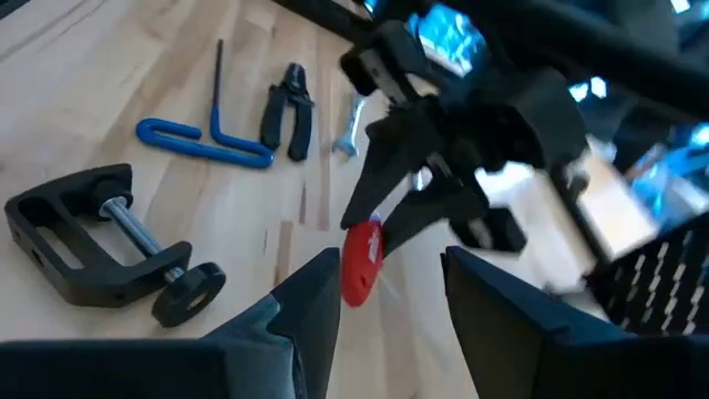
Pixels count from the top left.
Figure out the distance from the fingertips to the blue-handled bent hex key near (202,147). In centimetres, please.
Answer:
about 22.7 cm
